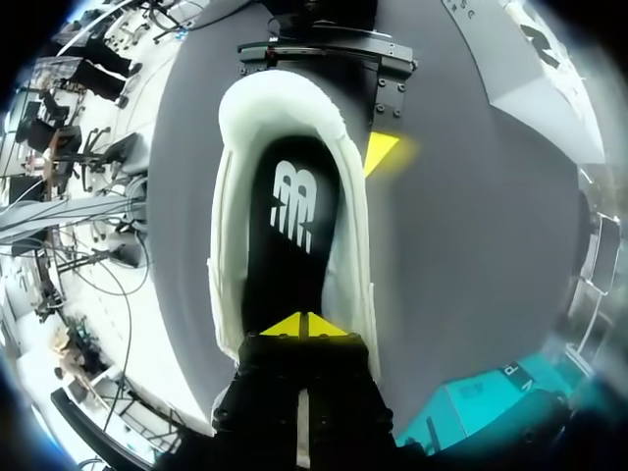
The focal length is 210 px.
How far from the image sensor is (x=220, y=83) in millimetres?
162

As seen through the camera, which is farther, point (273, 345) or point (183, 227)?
point (183, 227)

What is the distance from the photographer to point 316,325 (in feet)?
0.323

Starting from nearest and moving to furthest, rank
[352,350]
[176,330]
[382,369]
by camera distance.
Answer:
1. [352,350]
2. [382,369]
3. [176,330]

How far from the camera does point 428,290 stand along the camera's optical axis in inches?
6.71

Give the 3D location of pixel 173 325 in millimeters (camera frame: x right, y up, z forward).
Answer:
(-186, -121, 225)

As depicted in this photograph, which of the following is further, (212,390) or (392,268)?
(212,390)

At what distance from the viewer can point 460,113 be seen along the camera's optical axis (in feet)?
0.443

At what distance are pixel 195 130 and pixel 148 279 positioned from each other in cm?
89.1

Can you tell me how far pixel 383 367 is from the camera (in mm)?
191

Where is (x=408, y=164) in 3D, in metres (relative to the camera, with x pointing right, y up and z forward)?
(0.087, 0.063, 0.155)

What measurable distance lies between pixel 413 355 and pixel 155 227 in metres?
0.337

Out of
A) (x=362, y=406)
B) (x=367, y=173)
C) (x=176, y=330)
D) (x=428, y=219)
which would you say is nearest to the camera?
(x=362, y=406)

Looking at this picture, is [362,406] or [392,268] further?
[392,268]

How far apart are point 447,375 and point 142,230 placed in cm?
112.9

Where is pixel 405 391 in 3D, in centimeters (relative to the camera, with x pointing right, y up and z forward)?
(13.0, -20.3, 19.5)

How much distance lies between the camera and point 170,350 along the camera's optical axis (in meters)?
1.313

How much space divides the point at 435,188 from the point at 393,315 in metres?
0.125

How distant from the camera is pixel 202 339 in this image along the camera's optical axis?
219 millimetres

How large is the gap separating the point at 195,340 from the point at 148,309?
162.9 centimetres

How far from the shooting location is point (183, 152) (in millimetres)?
180

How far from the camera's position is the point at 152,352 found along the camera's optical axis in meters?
1.381

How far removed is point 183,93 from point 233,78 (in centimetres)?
6.9
